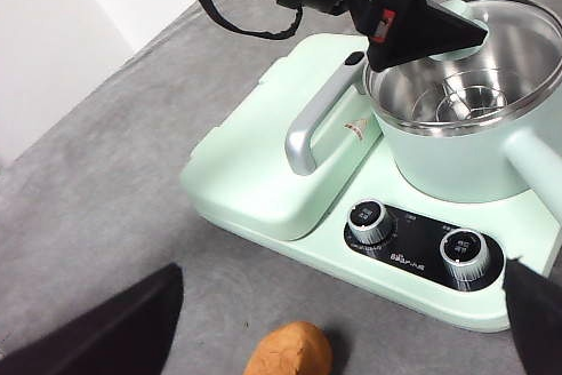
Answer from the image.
**Question:** Checking alignment with the potato: does the arm go left or right? Tell me briefly.
**Answer:** From the hand's current position, the potato is to the left.

**Question:** What depth would a depth sensor at the camera report for the potato (cm)? Roughly is fine. Tell me briefly.
**Answer:** The camera sees the potato at a depth of 38 cm.

